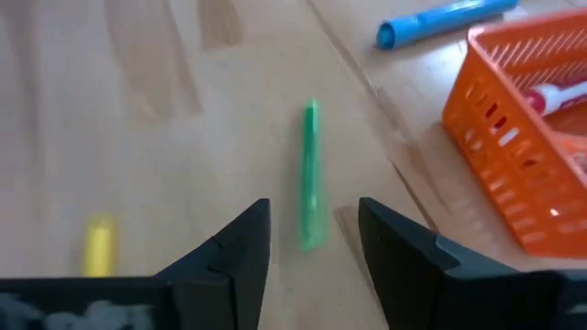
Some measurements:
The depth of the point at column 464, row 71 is 0.144 meters.
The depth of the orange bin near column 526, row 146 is 0.124 meters.
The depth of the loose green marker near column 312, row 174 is 0.159 meters.
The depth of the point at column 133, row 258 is 0.136 meters.
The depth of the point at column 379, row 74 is 0.197 meters.
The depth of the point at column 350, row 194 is 0.158 meters.
